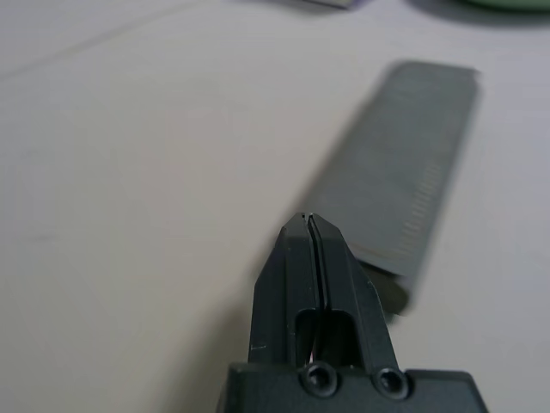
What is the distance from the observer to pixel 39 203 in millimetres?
227

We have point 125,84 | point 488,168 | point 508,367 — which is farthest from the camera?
point 125,84

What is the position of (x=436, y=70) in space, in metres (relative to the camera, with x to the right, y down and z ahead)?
(0.109, -0.093, 0.228)

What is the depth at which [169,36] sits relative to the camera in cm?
37.5

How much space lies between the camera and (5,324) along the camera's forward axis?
0.574 ft

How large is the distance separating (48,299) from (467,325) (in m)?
0.213

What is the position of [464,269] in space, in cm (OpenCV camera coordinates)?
(9.6, 3.1, 17.0)

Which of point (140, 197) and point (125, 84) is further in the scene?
point (125, 84)

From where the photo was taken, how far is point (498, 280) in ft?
0.540

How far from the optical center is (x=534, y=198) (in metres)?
0.192

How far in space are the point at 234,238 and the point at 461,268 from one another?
0.122 m

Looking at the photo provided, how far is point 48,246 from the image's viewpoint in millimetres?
205

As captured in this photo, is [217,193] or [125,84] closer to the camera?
[217,193]

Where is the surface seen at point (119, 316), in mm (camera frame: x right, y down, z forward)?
(-80, 56, 174)

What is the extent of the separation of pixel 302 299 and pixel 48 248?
189 mm

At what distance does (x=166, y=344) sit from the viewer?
163 mm

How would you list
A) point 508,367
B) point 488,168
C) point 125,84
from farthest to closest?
point 125,84 → point 488,168 → point 508,367

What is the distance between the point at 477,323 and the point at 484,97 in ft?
0.593

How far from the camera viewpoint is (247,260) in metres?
0.187

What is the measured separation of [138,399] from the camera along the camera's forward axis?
14.9 centimetres

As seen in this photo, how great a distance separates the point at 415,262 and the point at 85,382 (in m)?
0.157

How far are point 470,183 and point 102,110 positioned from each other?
0.291 meters

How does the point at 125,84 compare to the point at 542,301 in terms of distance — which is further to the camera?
the point at 125,84
